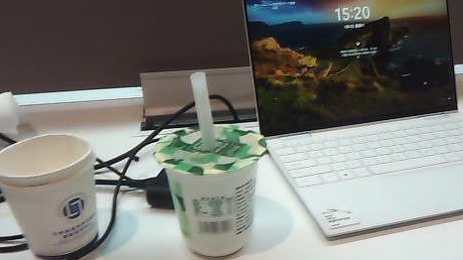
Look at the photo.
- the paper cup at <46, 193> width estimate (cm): 7.1
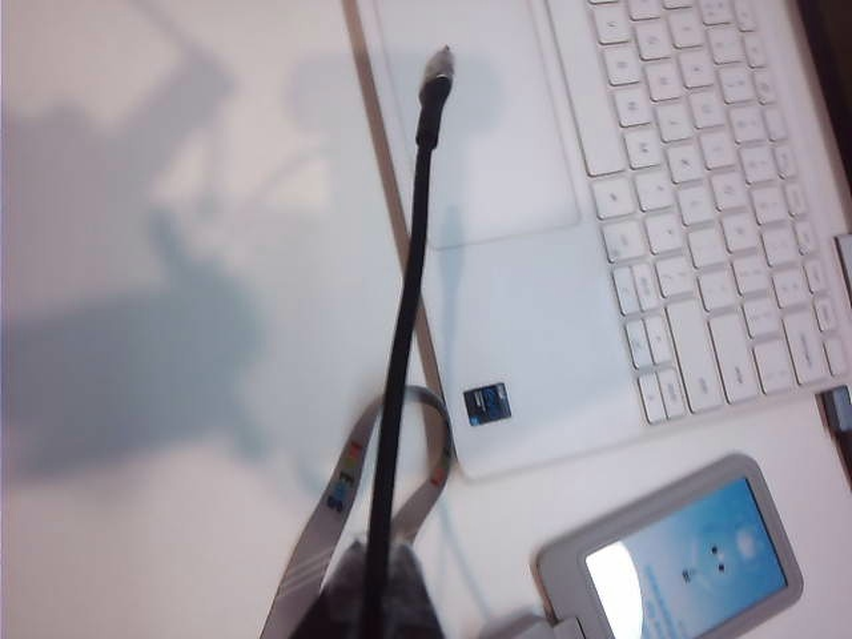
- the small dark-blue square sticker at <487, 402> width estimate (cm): 1.8
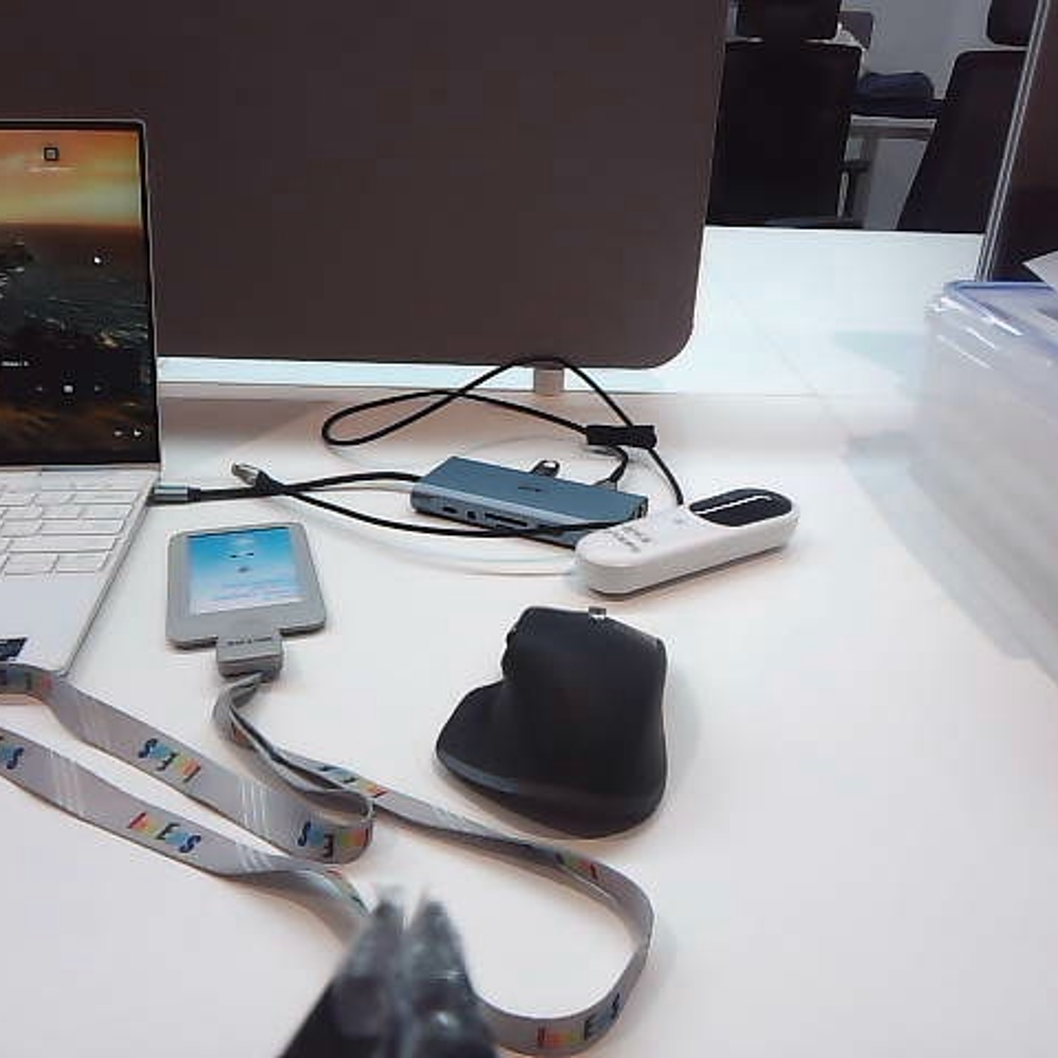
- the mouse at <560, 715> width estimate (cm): 6.7
